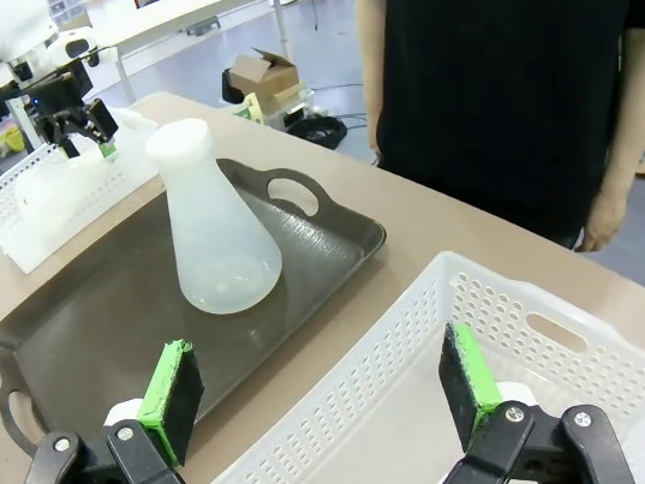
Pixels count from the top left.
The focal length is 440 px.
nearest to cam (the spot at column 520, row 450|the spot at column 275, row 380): spot at column 520, row 450
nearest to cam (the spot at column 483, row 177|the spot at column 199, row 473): spot at column 199, row 473
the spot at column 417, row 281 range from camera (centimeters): 30.4
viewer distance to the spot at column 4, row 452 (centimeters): 31.4
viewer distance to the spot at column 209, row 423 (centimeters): 32.9
